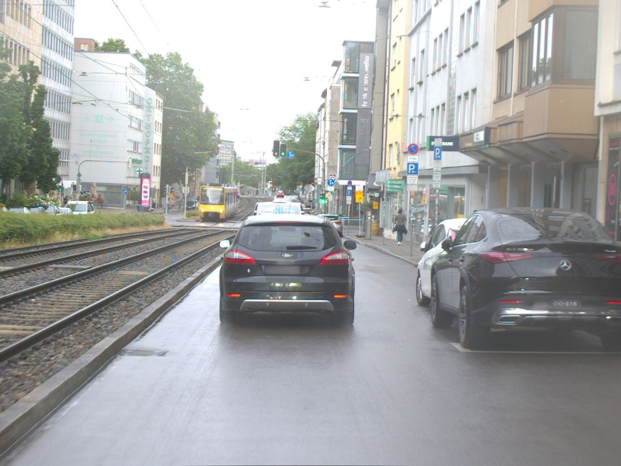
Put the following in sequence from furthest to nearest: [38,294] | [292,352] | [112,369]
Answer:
[38,294]
[292,352]
[112,369]

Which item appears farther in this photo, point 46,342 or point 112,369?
point 46,342

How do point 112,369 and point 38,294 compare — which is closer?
point 112,369

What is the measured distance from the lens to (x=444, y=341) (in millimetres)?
15959

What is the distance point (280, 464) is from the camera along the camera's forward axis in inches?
317

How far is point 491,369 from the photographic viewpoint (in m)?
13.8

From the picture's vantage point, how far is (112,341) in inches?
568

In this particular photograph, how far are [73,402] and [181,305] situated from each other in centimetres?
1042

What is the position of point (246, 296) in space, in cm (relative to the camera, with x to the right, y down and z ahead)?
(-80, 79, 1669)

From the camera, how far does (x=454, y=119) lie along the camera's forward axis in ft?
168

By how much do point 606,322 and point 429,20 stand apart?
180ft

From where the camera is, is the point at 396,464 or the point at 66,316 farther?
the point at 66,316

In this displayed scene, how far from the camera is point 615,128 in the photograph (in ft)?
86.2

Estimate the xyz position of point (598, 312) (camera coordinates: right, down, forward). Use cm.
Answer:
(304, 83, 1411)

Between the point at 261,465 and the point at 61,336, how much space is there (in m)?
7.81

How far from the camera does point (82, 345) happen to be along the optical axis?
47.2 feet

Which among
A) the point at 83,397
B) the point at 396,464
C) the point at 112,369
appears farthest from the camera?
the point at 112,369

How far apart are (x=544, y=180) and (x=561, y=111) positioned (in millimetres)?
6944

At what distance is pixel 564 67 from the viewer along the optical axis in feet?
88.0

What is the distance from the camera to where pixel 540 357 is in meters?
14.4

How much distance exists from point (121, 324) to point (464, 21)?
1369 inches

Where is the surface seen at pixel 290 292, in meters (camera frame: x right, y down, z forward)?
(-0.24, 0.73, 16.58)

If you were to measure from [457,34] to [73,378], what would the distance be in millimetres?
41983
